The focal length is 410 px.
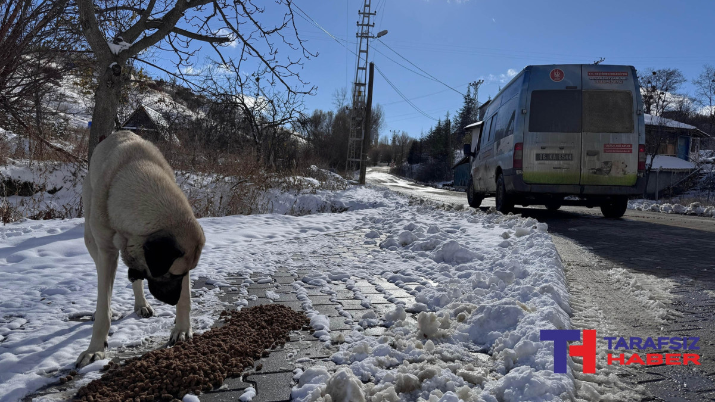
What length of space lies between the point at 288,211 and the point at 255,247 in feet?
19.8

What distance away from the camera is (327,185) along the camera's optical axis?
1697cm

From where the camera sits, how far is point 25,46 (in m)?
8.90

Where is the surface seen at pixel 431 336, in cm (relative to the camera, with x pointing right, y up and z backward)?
(52, -95, -287)

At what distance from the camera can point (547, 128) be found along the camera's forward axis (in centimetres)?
911

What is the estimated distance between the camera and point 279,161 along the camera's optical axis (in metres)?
21.2

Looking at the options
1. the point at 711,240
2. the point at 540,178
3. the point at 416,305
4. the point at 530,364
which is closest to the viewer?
the point at 530,364

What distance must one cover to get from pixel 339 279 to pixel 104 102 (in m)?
5.50

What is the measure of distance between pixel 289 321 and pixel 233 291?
4.09 ft

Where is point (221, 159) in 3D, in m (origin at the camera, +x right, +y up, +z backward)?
(-4.93, 1.51, -14.93)

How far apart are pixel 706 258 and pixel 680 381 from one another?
148 inches

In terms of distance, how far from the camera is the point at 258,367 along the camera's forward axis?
262 centimetres

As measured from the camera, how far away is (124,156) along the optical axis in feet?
10.5

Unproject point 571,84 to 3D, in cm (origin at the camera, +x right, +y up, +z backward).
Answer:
(474, 258, -915)

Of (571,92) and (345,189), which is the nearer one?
(571,92)

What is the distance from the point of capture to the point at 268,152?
20672 millimetres

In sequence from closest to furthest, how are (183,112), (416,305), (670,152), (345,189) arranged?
(416,305), (345,189), (183,112), (670,152)

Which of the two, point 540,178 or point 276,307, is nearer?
point 276,307

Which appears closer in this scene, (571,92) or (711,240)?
(711,240)

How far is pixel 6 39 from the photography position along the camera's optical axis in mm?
8602

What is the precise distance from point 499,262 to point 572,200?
19.9 ft

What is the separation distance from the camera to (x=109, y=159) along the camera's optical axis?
3.22m

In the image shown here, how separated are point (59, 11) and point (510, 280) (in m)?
10.2
